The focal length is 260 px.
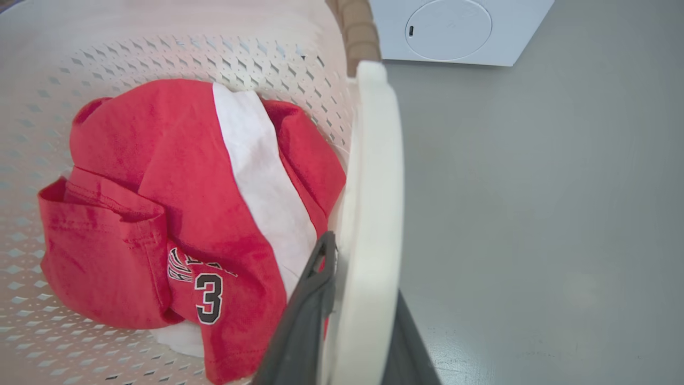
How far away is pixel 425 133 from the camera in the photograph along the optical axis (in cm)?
23.1
